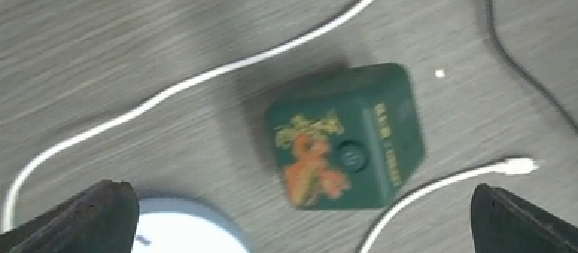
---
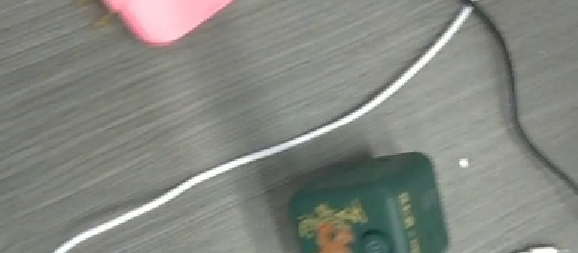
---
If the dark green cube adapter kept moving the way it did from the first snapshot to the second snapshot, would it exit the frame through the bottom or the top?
the bottom

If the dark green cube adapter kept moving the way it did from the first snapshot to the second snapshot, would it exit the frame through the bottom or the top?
the bottom

